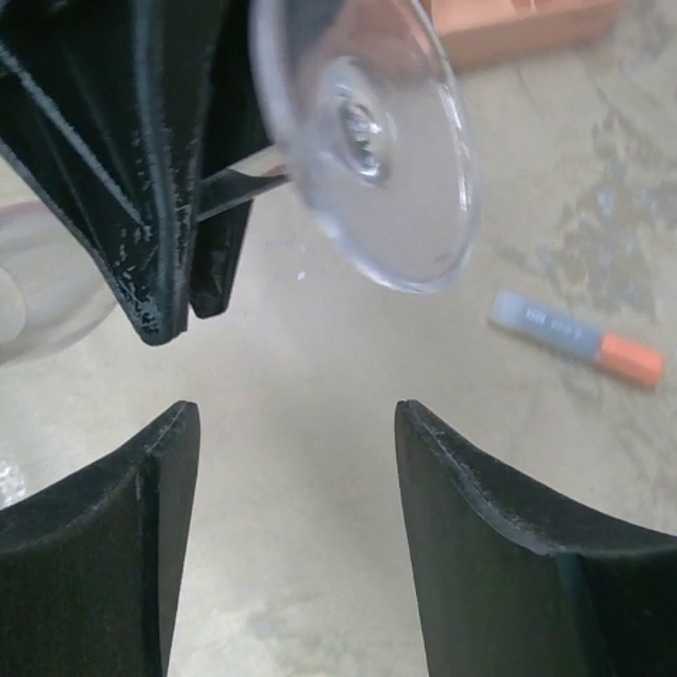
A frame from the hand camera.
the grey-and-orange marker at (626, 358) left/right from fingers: right: 211 mm
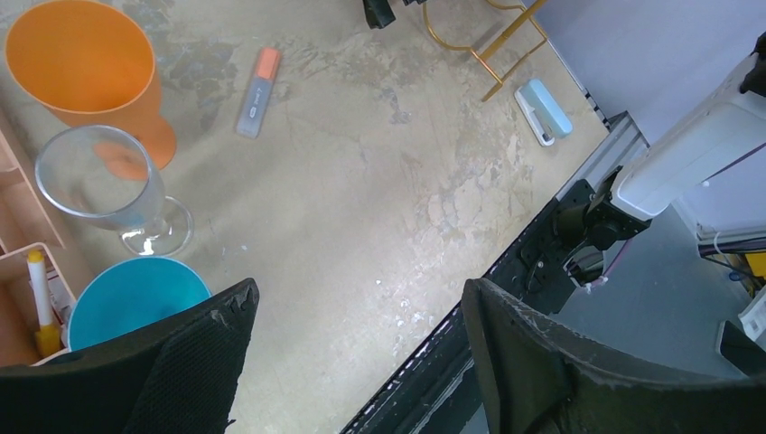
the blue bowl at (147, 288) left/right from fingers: left: 167 mm
